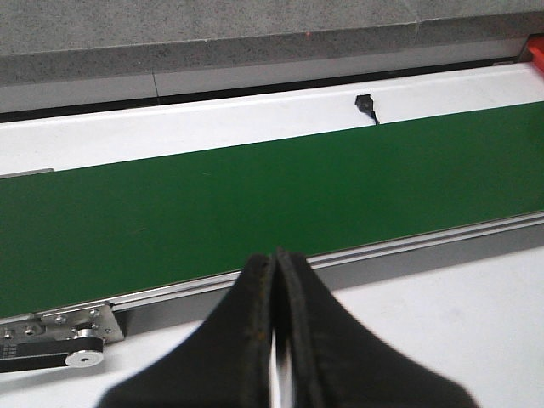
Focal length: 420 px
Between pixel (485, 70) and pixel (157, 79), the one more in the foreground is pixel (157, 79).
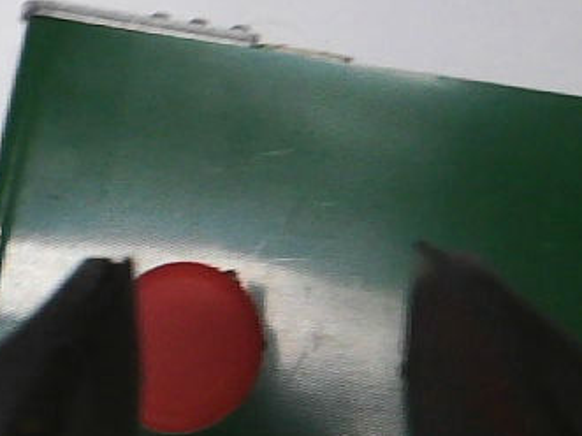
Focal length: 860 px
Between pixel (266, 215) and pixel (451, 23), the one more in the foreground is pixel (266, 215).
